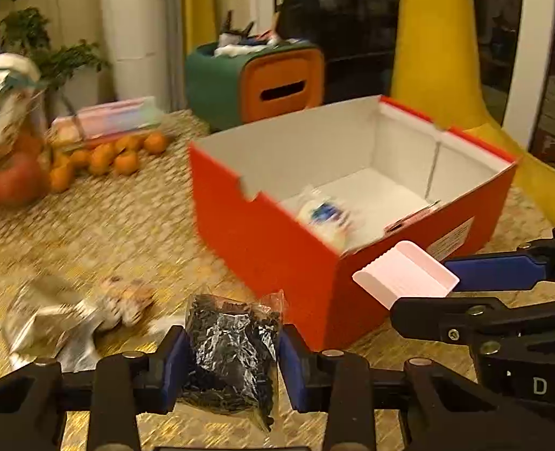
[request] between point (x=276, y=230) and point (x=102, y=26) which is further from camera
[reply] Measured from the camera, the farther of point (x=276, y=230) and point (x=102, y=26) is point (x=102, y=26).
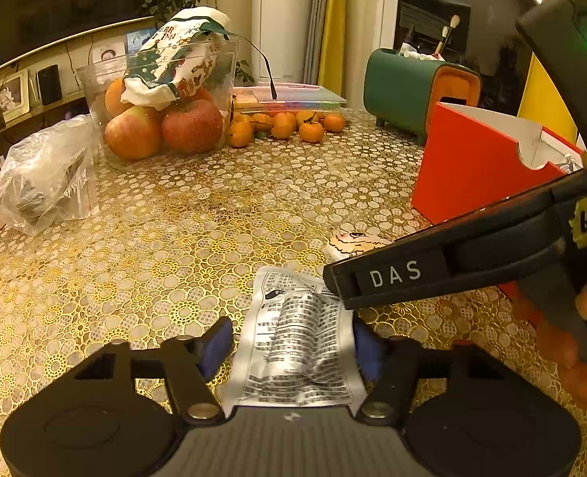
[request] between point (x=471, y=374) and point (x=255, y=168) which is further from camera
[reply] Measured from the camera, the farther of point (x=471, y=374) and point (x=255, y=168) is point (x=255, y=168).
